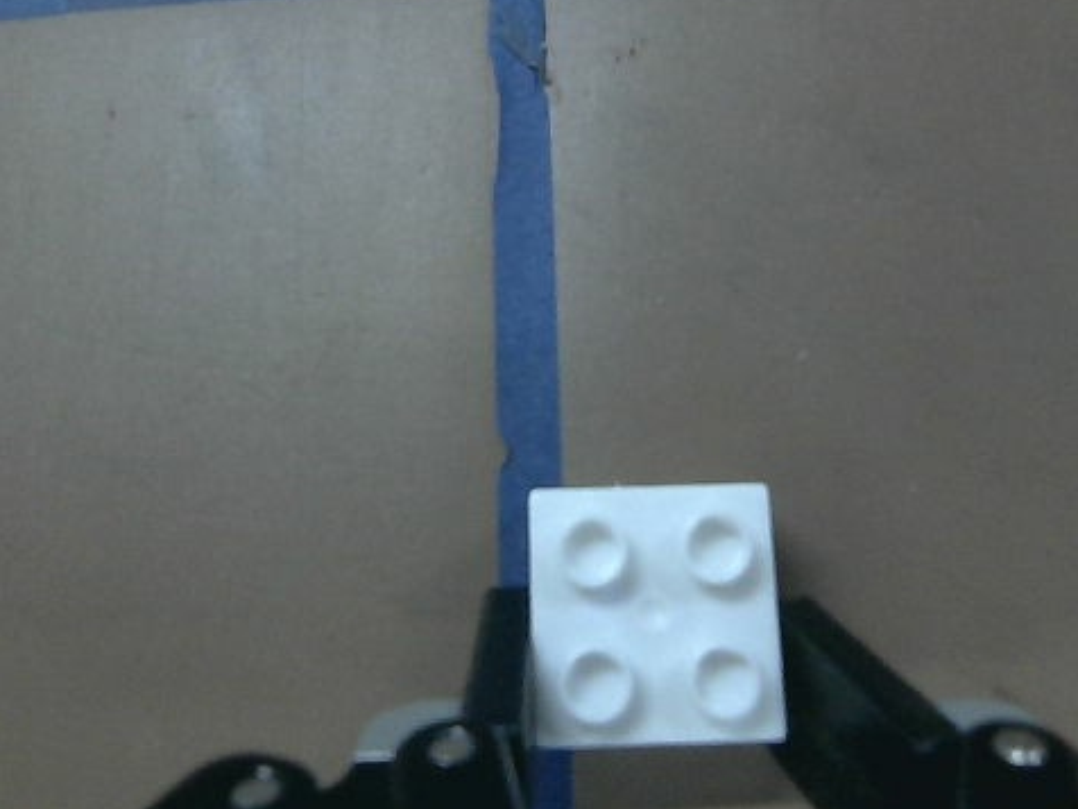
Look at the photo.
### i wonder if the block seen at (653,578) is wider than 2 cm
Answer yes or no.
yes

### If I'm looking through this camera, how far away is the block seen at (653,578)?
approximately 13.8 cm

